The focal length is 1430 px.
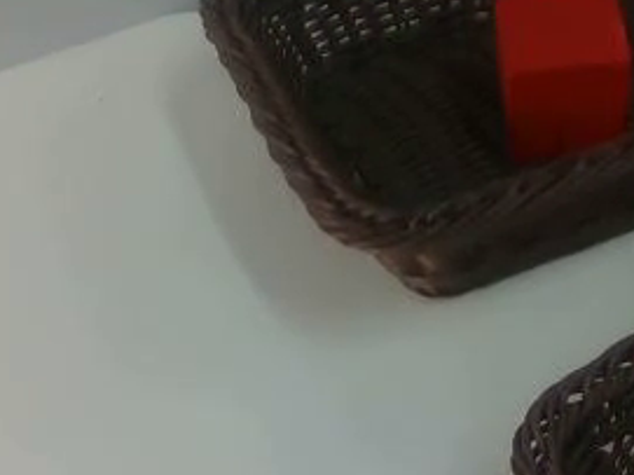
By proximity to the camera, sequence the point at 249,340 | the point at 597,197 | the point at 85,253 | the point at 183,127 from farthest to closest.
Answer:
the point at 183,127 → the point at 85,253 → the point at 249,340 → the point at 597,197

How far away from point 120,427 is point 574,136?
21.5 centimetres

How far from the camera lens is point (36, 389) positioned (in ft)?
1.872

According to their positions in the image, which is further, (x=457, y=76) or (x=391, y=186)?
(x=457, y=76)

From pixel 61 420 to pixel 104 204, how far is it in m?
0.115

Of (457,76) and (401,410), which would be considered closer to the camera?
(401,410)

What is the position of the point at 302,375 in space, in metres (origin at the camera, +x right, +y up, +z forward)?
(-0.006, -0.054, 0.557)

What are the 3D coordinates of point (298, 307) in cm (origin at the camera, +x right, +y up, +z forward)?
(-0.8, -2.8, 58.1)

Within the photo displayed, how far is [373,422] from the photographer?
53.7 centimetres

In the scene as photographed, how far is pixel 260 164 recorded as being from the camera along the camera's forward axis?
64.1cm

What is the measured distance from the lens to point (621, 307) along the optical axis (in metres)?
0.558

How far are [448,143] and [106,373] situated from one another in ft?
0.562

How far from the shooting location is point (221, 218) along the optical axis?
62.2 centimetres

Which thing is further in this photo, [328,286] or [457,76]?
[457,76]

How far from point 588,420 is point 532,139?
16.2cm

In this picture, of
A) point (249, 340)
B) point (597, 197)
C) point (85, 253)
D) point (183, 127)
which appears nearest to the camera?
point (597, 197)

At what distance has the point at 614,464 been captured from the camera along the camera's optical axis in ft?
1.537

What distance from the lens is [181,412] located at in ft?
1.814

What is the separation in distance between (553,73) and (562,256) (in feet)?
0.244

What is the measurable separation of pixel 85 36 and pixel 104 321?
0.594 ft

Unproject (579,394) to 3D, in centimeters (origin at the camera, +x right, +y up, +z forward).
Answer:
(8.5, -5.1, 46.1)

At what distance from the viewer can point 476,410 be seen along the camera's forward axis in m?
0.533

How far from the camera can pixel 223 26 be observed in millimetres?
595
